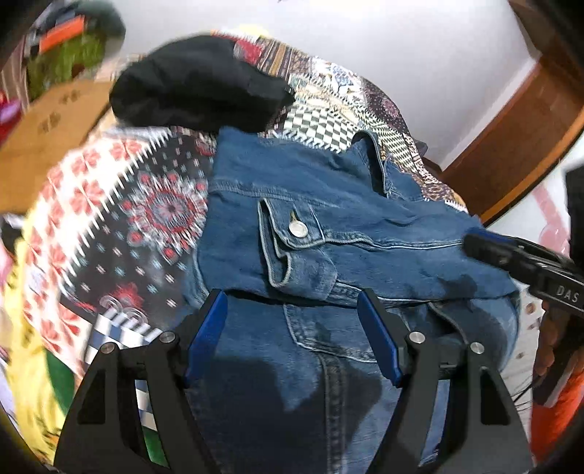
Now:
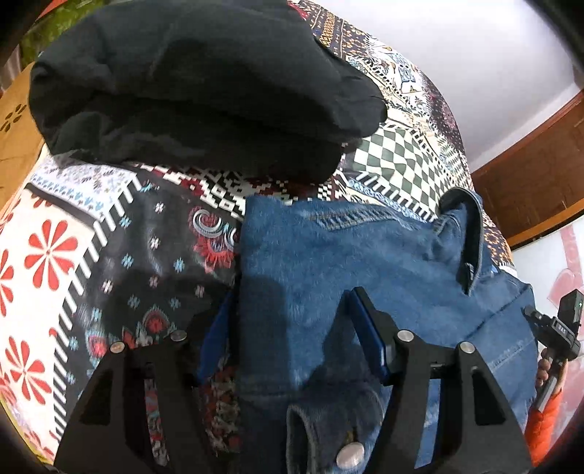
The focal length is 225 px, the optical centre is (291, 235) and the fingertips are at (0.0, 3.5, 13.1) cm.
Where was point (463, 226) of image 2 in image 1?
[363, 151]
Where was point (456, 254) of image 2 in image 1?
[364, 169]
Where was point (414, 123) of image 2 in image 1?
[335, 107]
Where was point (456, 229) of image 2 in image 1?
[355, 151]
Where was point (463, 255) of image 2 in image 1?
[371, 171]
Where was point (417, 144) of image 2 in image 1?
[331, 117]
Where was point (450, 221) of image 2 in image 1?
[351, 148]
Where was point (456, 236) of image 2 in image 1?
[357, 156]
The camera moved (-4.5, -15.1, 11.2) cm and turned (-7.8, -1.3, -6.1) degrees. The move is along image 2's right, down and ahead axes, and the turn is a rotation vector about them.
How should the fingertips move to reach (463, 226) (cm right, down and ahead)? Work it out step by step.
Same point in image 1: (363, 151)
Lens distortion: too large to triangulate
Estimated depth ≈ 18.1 cm
Right of the camera ≈ 17.6 cm
Down from the camera ≈ -0.9 cm
Offset = (right, down, depth) − fingertips = (17.6, -0.9, 18.1) − (0.0, 3.5, 13.1) = (17.6, -4.4, 5.0) cm
Between the fingers? no
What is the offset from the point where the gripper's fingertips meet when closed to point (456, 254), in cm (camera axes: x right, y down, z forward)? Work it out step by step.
Same point in image 1: (364, 169)
Lens distortion: too large to triangulate
Estimated depth ≈ 18.3 cm
Right of the camera ≈ 16.8 cm
Down from the camera ≈ 2.0 cm
Offset = (right, down, depth) − fingertips = (16.8, 2.0, 18.3) − (0.0, 3.5, 13.1) = (16.8, -1.5, 5.2) cm
Between the fingers? no
